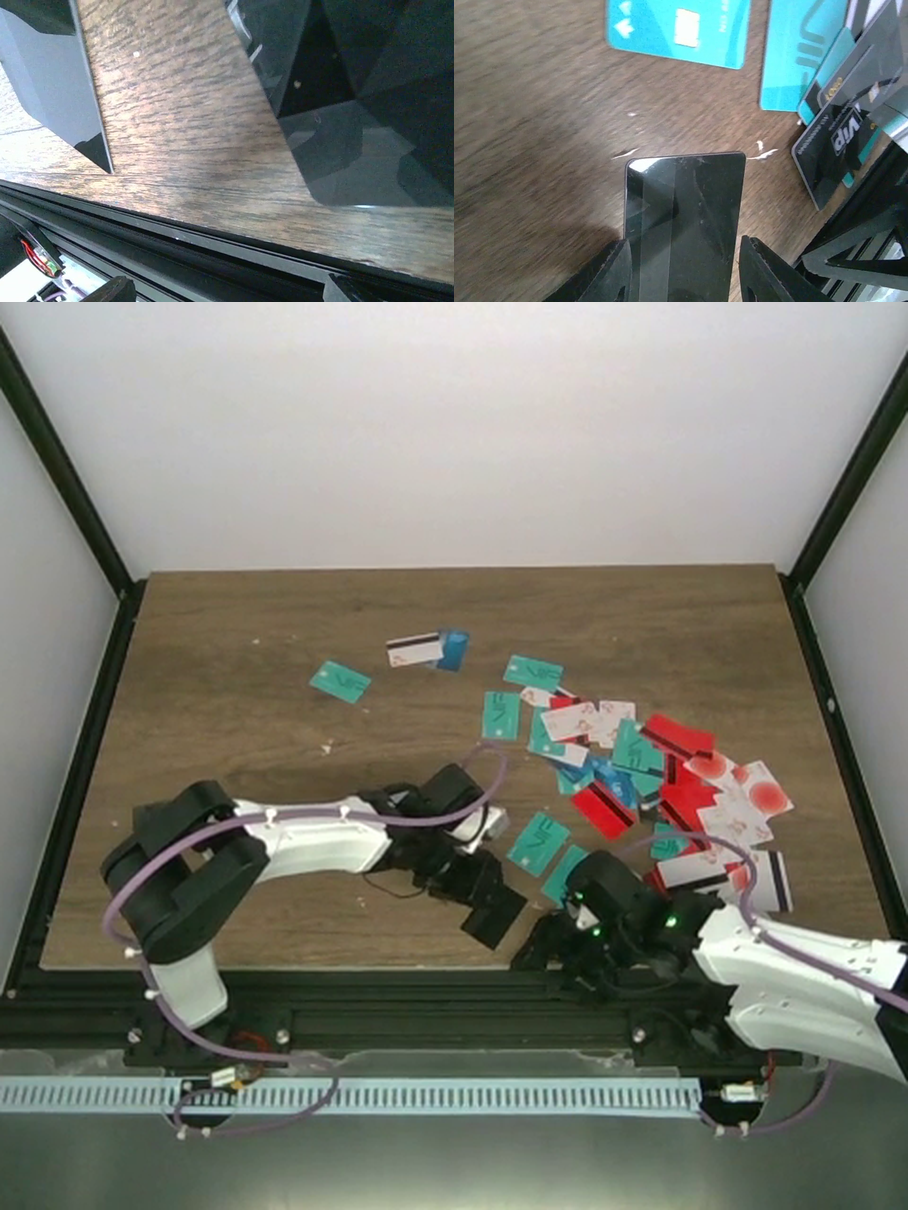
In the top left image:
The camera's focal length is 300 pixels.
Along where the gripper points, the separation between its tips and the black frame rail @ (211,263) is 5 centimeters.
In the left-right direction, the black frame rail @ (211,263) is displaced from the claw by 1 centimeter to the left.
